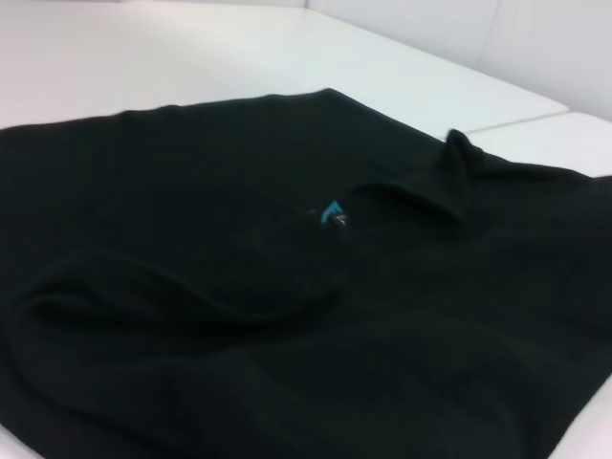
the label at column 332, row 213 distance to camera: 418 millimetres
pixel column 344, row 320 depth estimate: 311 millimetres
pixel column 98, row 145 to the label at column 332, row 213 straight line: 184 millimetres
